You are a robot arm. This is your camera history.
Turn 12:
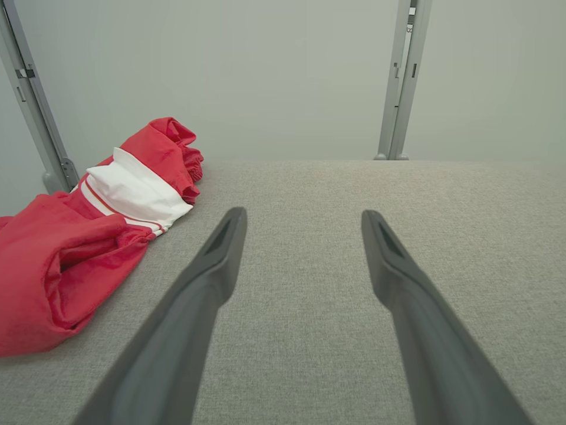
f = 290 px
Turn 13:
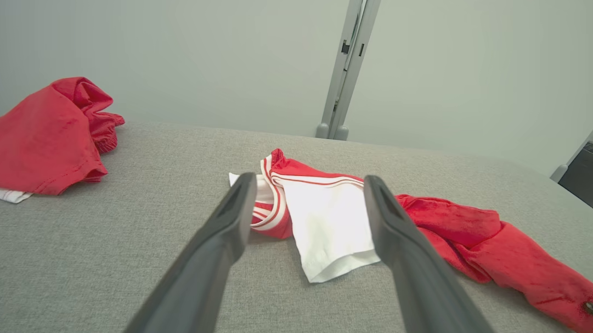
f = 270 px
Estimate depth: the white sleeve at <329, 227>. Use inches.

Approx. 10.8 inches.

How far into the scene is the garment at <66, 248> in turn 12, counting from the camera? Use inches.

Approx. 8.9 inches.

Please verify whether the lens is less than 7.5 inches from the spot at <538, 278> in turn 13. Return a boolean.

False

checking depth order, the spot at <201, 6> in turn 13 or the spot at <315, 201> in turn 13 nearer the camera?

The spot at <315, 201> in turn 13.

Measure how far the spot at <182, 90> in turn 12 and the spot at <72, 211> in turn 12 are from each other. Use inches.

Approx. 23.1 inches.

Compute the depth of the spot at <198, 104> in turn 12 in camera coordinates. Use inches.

Approx. 32.4 inches.

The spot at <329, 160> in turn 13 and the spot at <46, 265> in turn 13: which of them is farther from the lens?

The spot at <329, 160> in turn 13.

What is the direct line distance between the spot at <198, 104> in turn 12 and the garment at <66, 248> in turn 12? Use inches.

Approx. 27.1 inches.

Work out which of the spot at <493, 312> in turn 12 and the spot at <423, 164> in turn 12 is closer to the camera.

The spot at <493, 312> in turn 12.

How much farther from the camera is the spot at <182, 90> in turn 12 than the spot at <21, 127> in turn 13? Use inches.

19.8 inches.

